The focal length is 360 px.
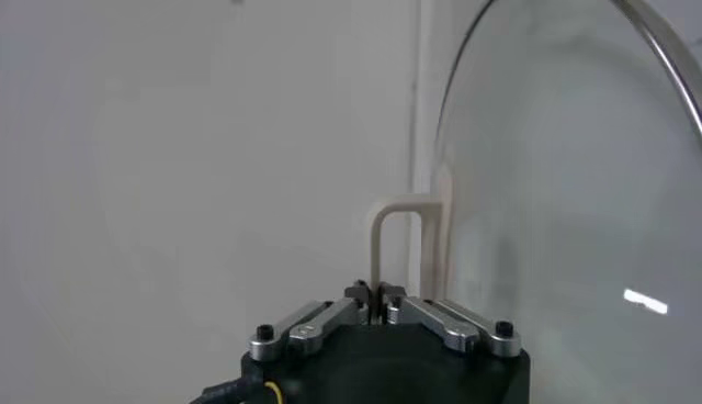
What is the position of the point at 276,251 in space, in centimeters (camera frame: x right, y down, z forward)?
(-13.1, 7.8, 60.8)

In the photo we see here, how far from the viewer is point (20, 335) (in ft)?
2.084

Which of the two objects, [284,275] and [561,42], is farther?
[284,275]

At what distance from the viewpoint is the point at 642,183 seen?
0.428 ft

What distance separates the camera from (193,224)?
1.957 feet

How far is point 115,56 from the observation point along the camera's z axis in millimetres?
544

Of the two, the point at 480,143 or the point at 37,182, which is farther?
the point at 37,182

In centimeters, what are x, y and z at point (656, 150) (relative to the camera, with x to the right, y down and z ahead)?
(10.6, -1.9, 12.5)

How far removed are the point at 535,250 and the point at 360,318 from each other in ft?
0.351

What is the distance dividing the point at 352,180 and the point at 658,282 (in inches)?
18.98

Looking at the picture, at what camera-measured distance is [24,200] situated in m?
0.589

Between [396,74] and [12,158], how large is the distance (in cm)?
63.1

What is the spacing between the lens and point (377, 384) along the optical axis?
0.131 metres

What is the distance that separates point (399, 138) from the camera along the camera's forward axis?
1.891ft

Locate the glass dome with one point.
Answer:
(572, 221)

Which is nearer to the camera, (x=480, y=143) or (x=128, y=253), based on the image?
(x=480, y=143)

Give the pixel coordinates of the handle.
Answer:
(376, 242)

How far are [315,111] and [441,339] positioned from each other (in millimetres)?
467

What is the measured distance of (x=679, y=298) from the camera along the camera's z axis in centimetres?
11.6
